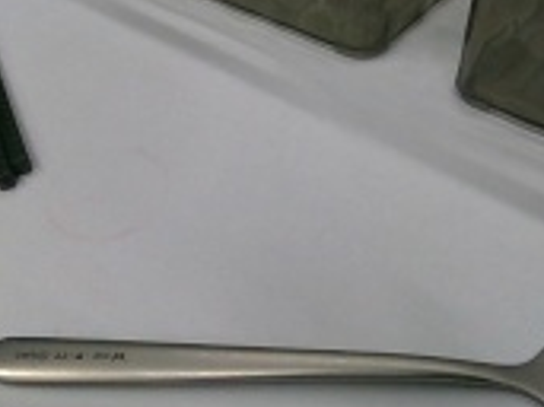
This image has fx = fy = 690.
Q: Which has the larger distance to the camera, the spot at (x=313, y=303) or the spot at (x=198, y=160)?
A: spot at (x=198, y=160)
Q: Please tell me the depth of the spot at (x=348, y=65) as seen from the camera. Use mm. Digits only.
A: 248
Q: the spot at (x=332, y=402) further from lens than the spot at (x=17, y=151)
Return a boolean.
A: False
Q: is the spot at (x=316, y=23) further away than 600 millimetres from cam
Return a boolean.
A: False
Q: Let me know the depth of the spot at (x=434, y=275). Use mm. Digits only.
A: 188
Q: Distance, the spot at (x=316, y=23) to the spot at (x=198, y=160) in mm? Digits only.
A: 71
